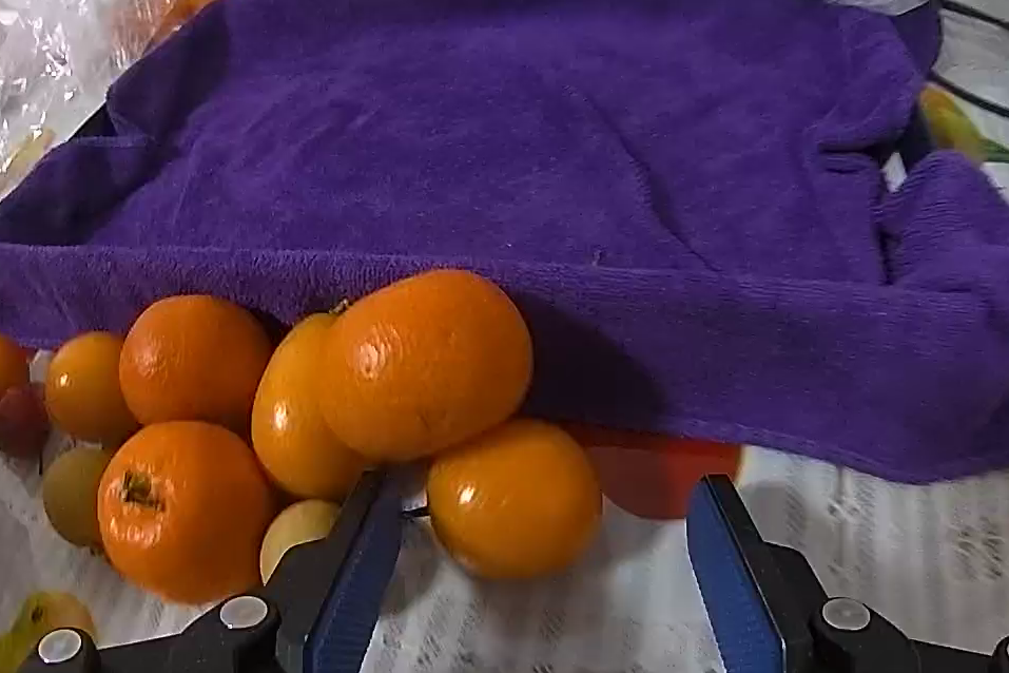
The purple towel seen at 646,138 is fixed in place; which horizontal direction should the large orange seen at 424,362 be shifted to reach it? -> right
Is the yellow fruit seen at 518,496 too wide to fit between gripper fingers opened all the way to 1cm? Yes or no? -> Yes
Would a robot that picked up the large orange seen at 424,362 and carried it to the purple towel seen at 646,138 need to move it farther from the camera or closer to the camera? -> farther
